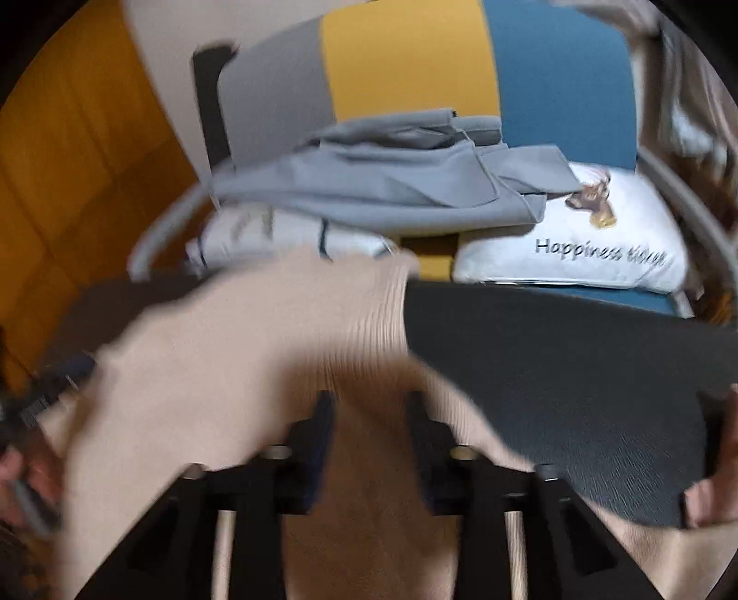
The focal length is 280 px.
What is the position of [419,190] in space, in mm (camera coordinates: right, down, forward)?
(79, -206, 402)

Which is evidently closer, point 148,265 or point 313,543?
point 313,543

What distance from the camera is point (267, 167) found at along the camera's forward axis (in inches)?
22.48

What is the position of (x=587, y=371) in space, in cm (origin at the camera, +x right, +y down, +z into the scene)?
(13.2, 2.8, 13.2)

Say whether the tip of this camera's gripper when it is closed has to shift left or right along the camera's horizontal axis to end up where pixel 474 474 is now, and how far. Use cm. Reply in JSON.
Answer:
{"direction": "right", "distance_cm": 3.0}

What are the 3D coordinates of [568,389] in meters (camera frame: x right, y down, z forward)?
(0.114, 0.037, 0.130)

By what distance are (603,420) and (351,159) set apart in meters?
0.547

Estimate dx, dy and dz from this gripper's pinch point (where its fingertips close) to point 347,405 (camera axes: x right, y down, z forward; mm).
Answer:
(-12, 9, 25)

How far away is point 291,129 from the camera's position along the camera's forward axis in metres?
0.604

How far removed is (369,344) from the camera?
0.175 meters

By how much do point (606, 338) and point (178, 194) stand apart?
1480 mm

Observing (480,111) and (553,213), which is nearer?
(553,213)

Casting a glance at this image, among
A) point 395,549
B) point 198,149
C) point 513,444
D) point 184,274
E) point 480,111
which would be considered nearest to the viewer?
point 395,549

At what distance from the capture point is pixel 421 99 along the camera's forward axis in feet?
1.535

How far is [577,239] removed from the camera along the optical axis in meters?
0.337

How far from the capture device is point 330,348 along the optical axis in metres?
0.181

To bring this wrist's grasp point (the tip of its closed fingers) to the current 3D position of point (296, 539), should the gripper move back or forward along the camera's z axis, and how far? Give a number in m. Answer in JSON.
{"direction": "back", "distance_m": 0.027}

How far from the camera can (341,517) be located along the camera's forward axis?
4.40 inches

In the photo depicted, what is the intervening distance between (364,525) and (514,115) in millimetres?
700

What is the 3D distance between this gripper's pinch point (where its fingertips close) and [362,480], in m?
0.040

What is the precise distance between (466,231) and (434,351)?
1.071 ft

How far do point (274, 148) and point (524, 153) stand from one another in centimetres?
62.8

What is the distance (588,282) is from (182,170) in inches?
60.12

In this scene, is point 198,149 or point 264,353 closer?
point 264,353

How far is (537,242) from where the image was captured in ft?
1.198

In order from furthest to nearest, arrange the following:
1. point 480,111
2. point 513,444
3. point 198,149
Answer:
point 198,149 > point 480,111 > point 513,444

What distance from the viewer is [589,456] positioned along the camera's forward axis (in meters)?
0.103
